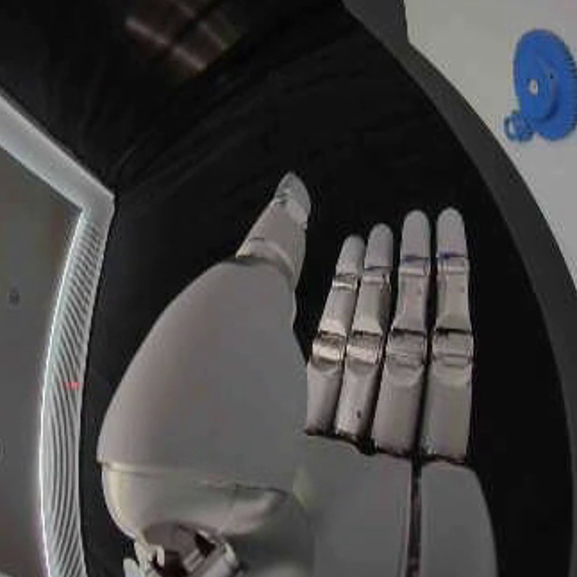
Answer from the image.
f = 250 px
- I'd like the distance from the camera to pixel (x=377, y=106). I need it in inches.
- 32.9 in
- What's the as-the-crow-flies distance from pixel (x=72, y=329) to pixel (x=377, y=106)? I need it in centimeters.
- 201.9 cm
